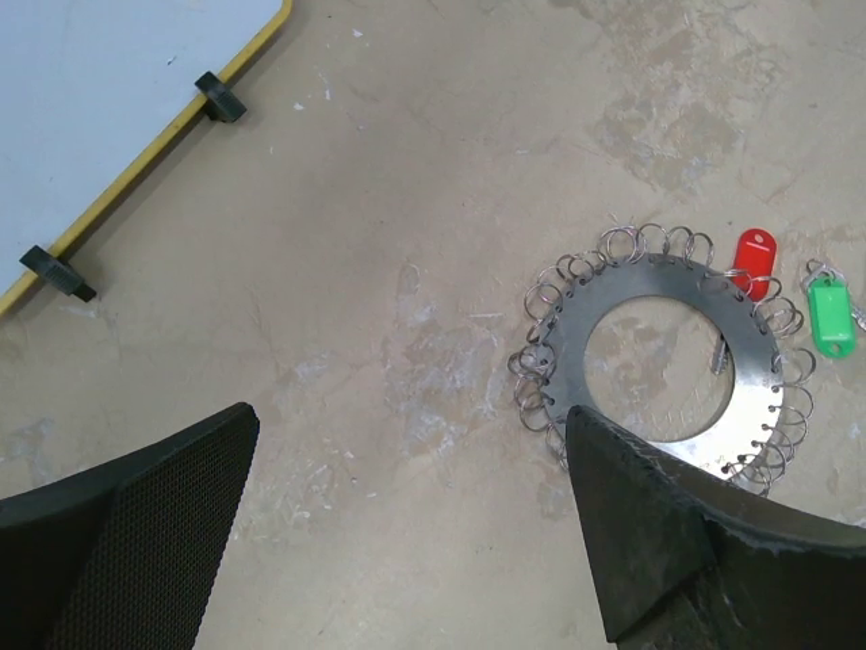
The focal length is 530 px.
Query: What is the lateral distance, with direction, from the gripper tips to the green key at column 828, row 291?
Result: Estimate: 241 mm right.
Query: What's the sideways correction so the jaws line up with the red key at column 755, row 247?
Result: 204 mm right.
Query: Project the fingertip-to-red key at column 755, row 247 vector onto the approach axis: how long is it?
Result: 171 mm along the approach axis.
